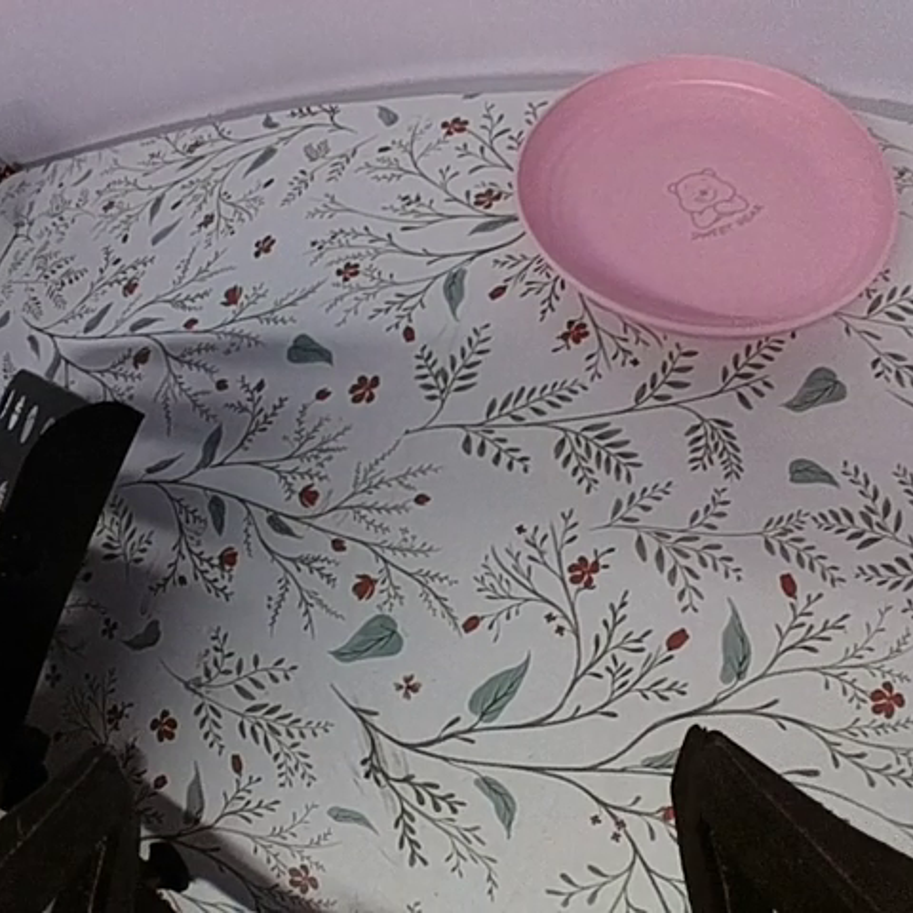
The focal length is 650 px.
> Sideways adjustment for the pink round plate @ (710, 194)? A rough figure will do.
Around 161 millimetres to the right.
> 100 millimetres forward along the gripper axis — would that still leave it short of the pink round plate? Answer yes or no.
yes
